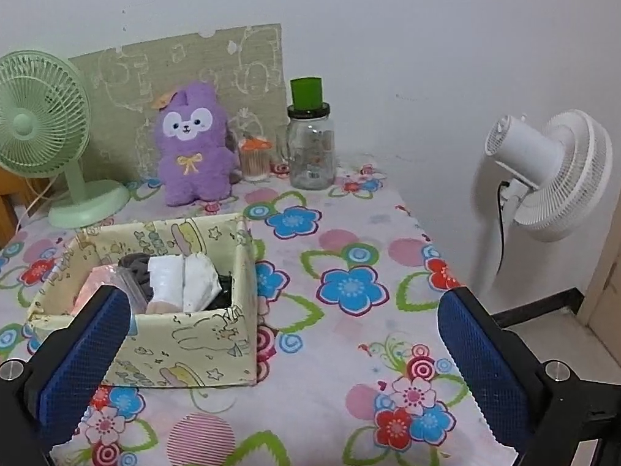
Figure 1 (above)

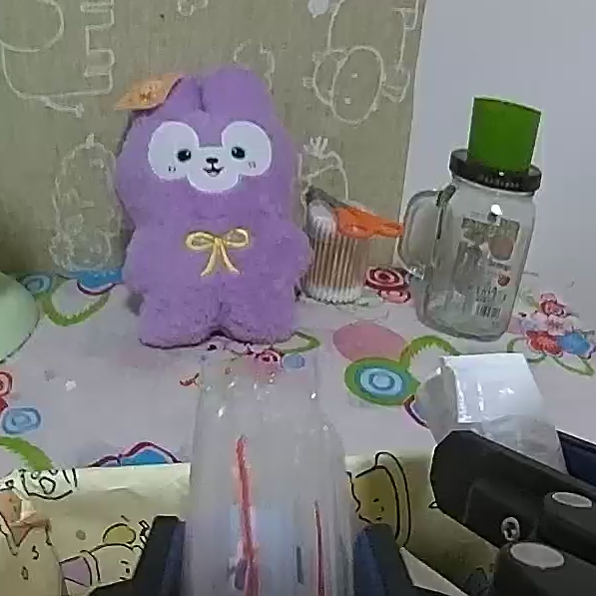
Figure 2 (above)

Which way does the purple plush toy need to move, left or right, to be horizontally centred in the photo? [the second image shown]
Right.
